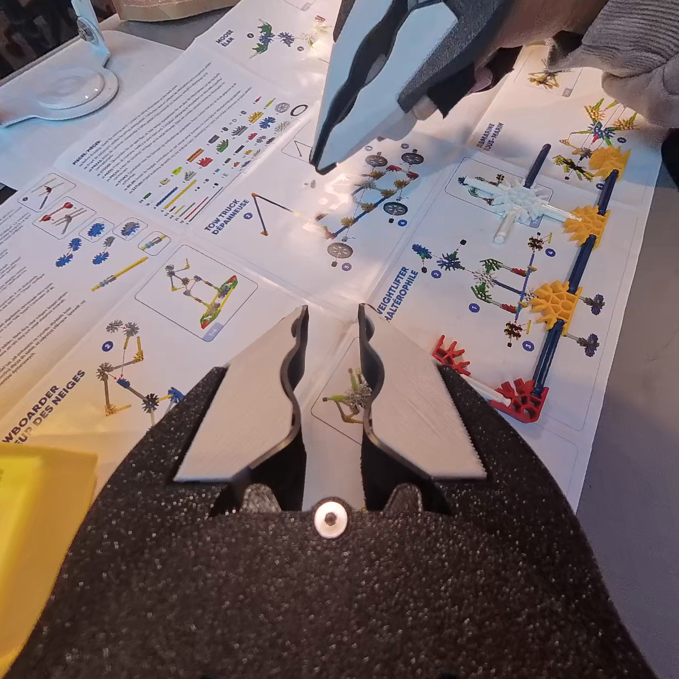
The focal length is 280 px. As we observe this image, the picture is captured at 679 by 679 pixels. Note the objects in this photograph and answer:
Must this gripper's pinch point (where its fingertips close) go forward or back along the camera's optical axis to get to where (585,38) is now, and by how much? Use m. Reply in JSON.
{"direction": "forward", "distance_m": 0.027}

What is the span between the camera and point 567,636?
0.130 feet

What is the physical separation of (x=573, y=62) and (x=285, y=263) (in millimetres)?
242

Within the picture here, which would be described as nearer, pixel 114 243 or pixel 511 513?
pixel 511 513

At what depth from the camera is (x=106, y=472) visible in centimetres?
15.1

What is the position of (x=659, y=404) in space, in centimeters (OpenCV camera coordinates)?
(17.7, 3.6, 15.8)

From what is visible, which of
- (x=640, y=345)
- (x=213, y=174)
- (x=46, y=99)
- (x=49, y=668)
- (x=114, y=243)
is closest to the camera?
(x=49, y=668)

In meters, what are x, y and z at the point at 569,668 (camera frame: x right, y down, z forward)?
(0.030, 0.043, 0.037)

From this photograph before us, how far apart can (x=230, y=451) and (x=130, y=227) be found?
0.744 feet

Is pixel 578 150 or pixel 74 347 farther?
pixel 578 150

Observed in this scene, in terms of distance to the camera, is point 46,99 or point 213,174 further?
point 46,99

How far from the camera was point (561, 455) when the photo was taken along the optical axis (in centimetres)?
14.9

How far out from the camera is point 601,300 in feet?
0.606

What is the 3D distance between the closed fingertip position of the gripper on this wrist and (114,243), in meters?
0.184

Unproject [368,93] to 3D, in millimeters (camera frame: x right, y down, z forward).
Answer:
(17, -143, 165)

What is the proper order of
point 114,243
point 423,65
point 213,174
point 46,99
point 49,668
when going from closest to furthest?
point 49,668
point 423,65
point 114,243
point 213,174
point 46,99

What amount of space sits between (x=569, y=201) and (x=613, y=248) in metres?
0.048

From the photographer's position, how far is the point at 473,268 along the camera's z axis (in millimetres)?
197

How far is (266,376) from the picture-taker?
0.091m

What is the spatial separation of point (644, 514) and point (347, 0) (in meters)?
0.316

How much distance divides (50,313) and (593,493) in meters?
0.333

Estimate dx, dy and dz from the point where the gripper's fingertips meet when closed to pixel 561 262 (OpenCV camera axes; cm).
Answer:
(15.3, -3.9, 4.4)

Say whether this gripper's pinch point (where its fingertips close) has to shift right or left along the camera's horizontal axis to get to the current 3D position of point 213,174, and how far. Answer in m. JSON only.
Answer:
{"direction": "left", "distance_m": 0.105}

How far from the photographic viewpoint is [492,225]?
0.211 m

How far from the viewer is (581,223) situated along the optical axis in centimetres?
20.2

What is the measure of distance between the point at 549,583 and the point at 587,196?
27.7cm

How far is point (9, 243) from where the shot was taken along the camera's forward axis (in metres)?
0.210
